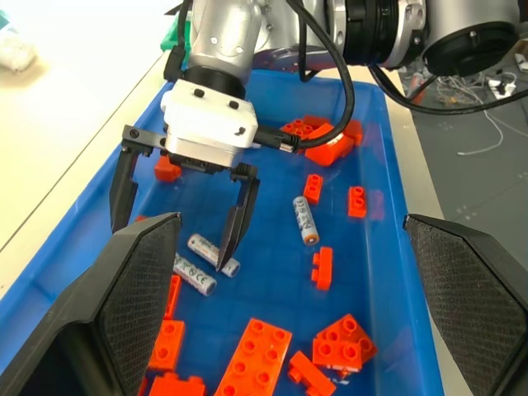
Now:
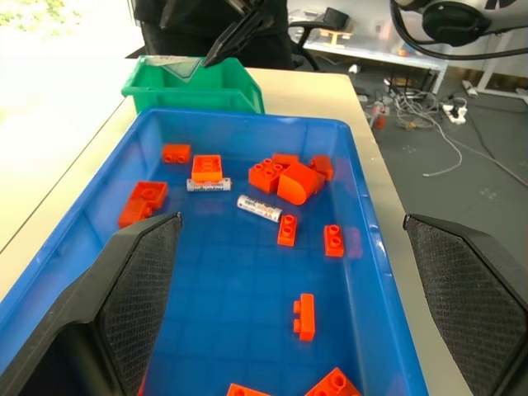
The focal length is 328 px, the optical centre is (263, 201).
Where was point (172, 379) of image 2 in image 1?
[198, 310]
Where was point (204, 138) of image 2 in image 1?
hidden
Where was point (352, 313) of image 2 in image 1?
[369, 268]
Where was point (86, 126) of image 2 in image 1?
[124, 80]
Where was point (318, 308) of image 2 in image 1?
[336, 262]
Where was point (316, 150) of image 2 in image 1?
hidden
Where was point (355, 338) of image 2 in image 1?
[369, 291]
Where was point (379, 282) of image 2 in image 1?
[397, 239]
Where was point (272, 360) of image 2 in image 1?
[289, 303]
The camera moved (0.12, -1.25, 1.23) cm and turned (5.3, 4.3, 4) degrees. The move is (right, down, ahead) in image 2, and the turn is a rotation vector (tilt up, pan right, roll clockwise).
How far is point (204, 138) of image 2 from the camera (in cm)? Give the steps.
Match in image 1: hidden, so can't triangulate
Depth: about 38.6 cm
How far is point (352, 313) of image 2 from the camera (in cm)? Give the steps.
Match in image 1: (369, 268)
Lens distortion: small
With the camera's turn undone = (369, 268) rotated by (-5.3, -4.3, -4) degrees = (350, 292)
Disparity in y = 292 - 313 = -21 px
Pixels from centre = 292 - 201 = 91 px
Depth = (focal length * move down - pixels from centre * move ahead) / disparity = (328 * (-1.25) - 91 * 1.23) / (-21) = (-410 - 111.93) / (-21) = -521.93 / (-21) = 24.9 cm
